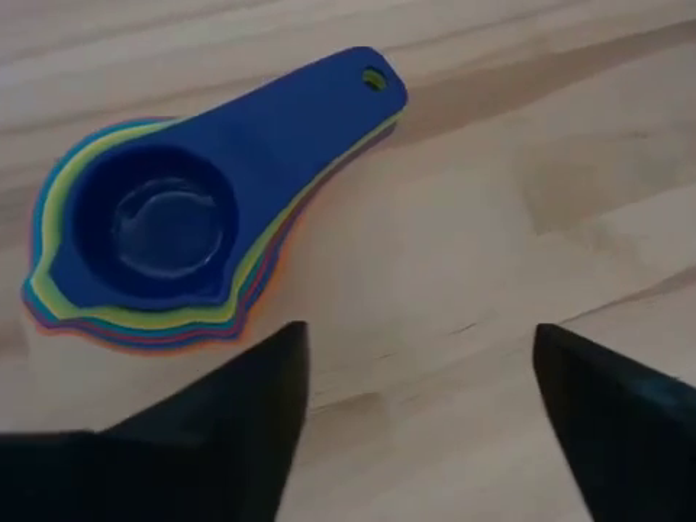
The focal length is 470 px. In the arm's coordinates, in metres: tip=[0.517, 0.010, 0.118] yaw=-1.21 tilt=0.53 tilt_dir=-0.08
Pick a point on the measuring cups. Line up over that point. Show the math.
Measuring cups: pixel (158, 238)
Where the gripper would land: (348, 337)
Gap right in the image ≈ -0.075 m
Gap up in the image ≈ 0.035 m
Image right, in the arm's axes = (cos(yaw), sin(yaw)) = (cos(-1.21), sin(-1.21)) = (0.353, -0.936)
Image up, in the arm's axes = (-sin(yaw), cos(yaw)) = (0.936, 0.353)
Move = gap right × image right + gap up × image up = -0.075 × (0.353, -0.936) + 0.035 × (0.936, 0.353) = (0.006, 0.083) m
New position = tip + move = (0.517, 0.010) + (0.006, 0.083) = (0.523, 0.093) m
Distance to move = √(0.006² + 0.083²) = 0.083 m
Lined up to begin with (within 0.02 m)? 0.083 ≥ 0.02, so no
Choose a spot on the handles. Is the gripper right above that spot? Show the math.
Handles: pixel (334, 100)
Where the gripper would land: (348, 337)
Gap right in the image ≈ -0.017 m
Gap up in the image ≈ 0.086 m
Image right, in the arm's axes = (cos(yaw), sin(yaw)) = (cos(-1.21), sin(-1.21)) = (0.353, -0.936)
Image up, in the arm's axes = (-sin(yaw), cos(yaw)) = (0.936, 0.353)
Move = gap right × image right + gap up × image up = -0.017 × (0.353, -0.936) + 0.086 × (0.936, 0.353) = (0.074, 0.046) m
New position = tip + move = (0.517, 0.010) + (0.074, 0.046) = (0.591, 0.056) m
Distance to move = √(0.074² + 0.046²) = 0.087 m
Lined up (within 0.02 m)? 0.087 ≥ 0.02, so no
